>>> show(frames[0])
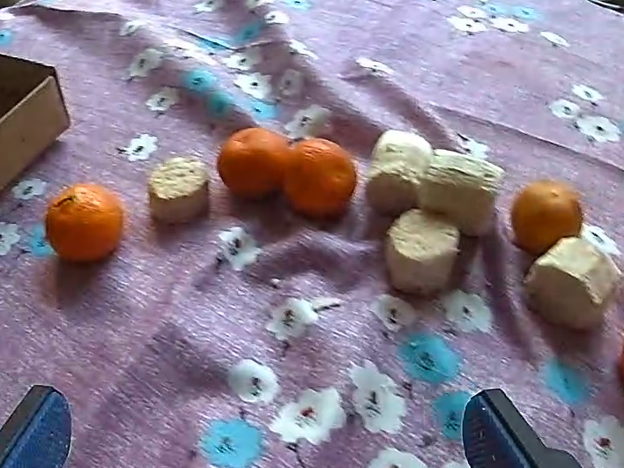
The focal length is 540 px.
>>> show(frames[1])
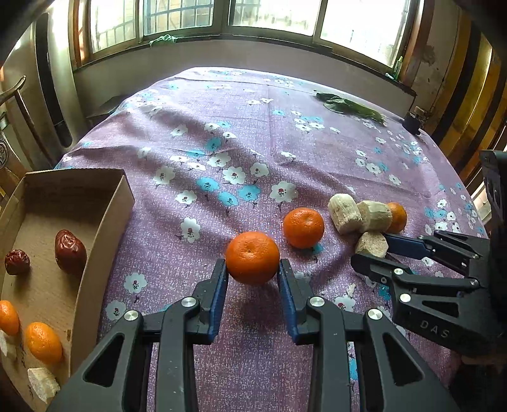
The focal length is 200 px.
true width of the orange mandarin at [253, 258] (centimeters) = 3.3
